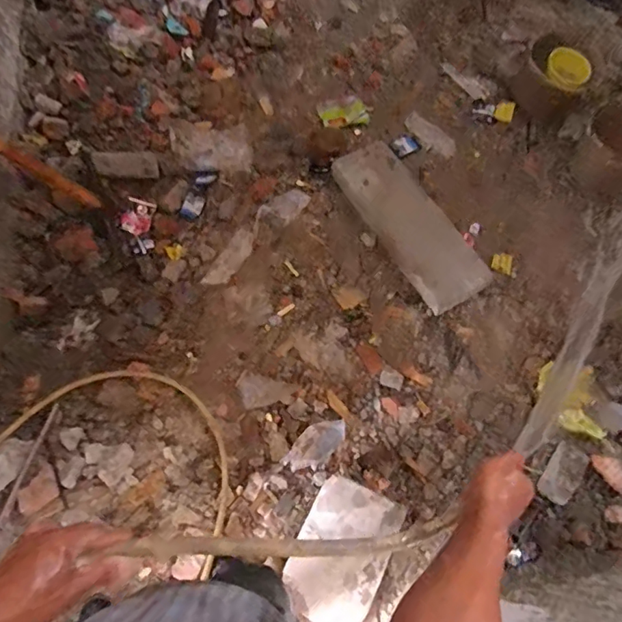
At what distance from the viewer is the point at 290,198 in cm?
162.9

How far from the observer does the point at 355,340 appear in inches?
56.54

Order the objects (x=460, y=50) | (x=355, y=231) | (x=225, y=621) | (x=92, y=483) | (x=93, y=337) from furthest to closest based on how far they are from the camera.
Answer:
1. (x=460, y=50)
2. (x=355, y=231)
3. (x=93, y=337)
4. (x=92, y=483)
5. (x=225, y=621)

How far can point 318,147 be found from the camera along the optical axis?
1.71 m

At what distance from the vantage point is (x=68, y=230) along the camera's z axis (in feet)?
5.09

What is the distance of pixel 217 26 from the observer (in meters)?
1.94

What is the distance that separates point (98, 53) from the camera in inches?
71.42

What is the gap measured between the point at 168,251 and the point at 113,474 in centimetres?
67.1

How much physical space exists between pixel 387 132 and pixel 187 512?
1.38 m

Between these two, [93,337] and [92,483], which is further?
[93,337]

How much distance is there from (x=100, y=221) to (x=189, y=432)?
2.395 ft

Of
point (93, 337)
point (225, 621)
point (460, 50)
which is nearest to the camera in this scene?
point (225, 621)

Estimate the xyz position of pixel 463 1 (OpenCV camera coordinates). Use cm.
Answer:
(62.4, -127.3, 205.4)

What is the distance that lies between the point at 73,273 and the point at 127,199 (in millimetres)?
292

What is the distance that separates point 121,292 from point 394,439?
90.3cm

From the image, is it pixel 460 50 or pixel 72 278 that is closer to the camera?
pixel 72 278

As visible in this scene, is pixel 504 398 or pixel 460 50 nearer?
pixel 504 398

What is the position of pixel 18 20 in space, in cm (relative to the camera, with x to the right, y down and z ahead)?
(-102.7, -102.2, 175.8)

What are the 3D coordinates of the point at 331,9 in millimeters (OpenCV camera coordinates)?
(82, -1225, 2031)

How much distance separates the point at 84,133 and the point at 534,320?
5.203ft

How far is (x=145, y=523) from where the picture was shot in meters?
1.23

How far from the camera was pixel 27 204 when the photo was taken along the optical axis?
1.59m

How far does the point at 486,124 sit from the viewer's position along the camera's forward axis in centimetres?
178.0
